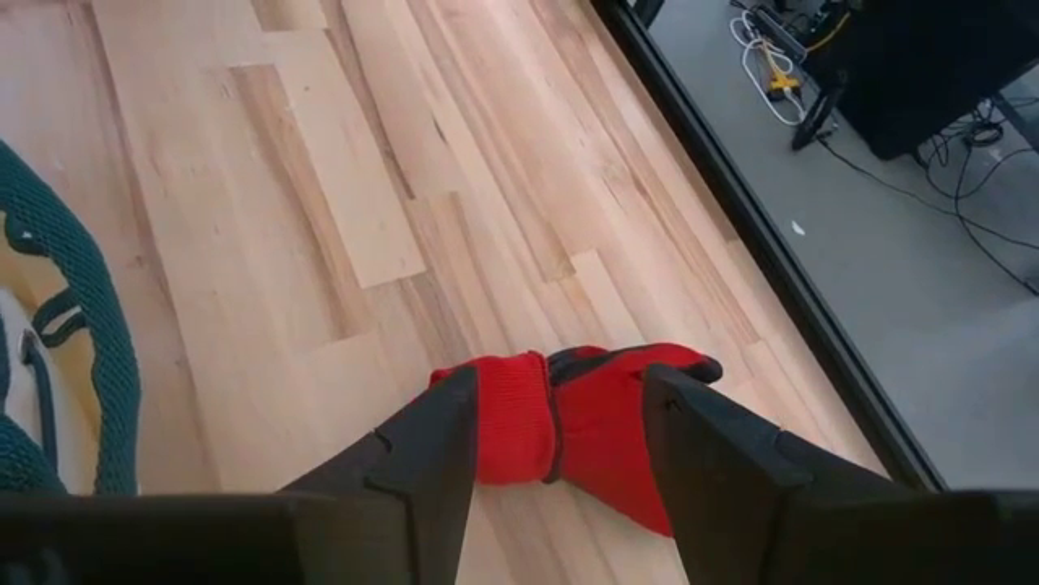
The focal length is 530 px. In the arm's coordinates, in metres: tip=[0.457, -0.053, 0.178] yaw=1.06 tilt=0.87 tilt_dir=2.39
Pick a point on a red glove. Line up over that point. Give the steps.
Red glove: pixel (572, 426)
Spot straight below the gripper: (432, 494)
Error right in the picture ≈ 0.062 m
Error up in the picture ≈ 0.030 m
Picture right, in the arm's axes = (cos(yaw), sin(yaw)) = (cos(1.06), sin(1.06)) = (0.489, 0.872)
Picture up, in the arm's axes = (-sin(yaw), cos(yaw)) = (-0.872, 0.489)
Move = error right × picture right + error up × picture up = 0.062 × (0.489, 0.872) + 0.030 × (-0.872, 0.489) = (0.004, 0.069) m
Goal = tip + move = (0.457, -0.053) + (0.004, 0.069) = (0.461, 0.016) m
Length of the move = √(0.004² + 0.069²) = 0.069 m
Already lined up (within 0.02 m)? 0.069 ≥ 0.02, so no
